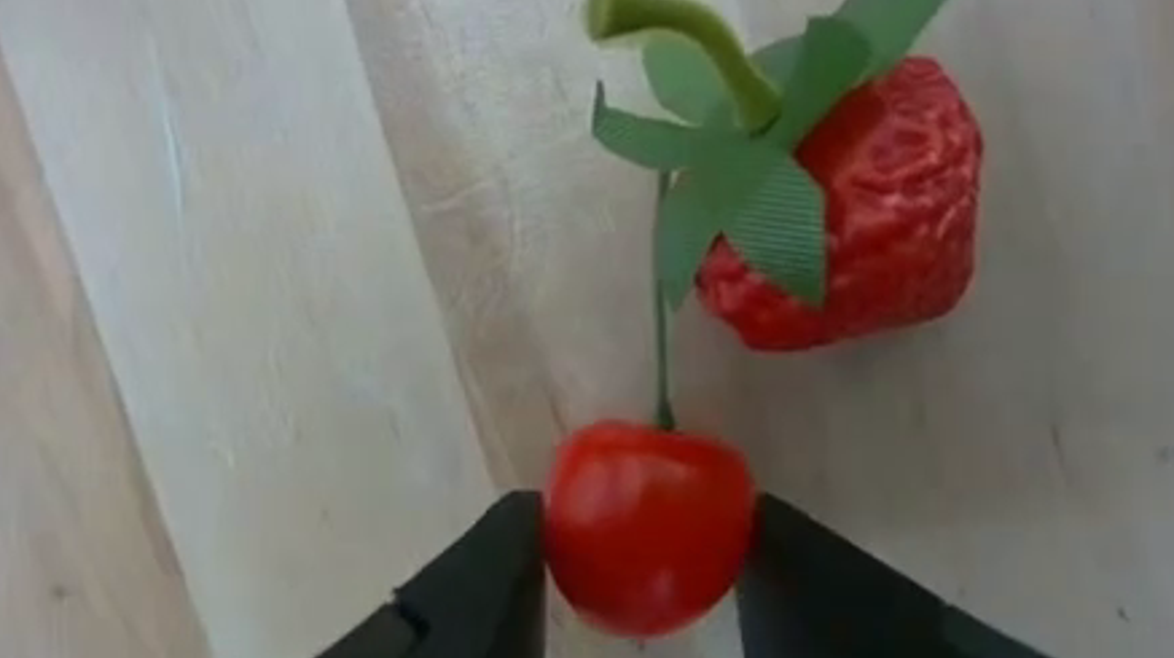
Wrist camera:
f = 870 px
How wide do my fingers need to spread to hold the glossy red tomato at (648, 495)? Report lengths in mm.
22 mm
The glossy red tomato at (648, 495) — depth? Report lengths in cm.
9.2 cm
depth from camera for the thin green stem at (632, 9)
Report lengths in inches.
2.8 in
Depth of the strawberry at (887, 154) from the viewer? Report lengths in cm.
7.8 cm
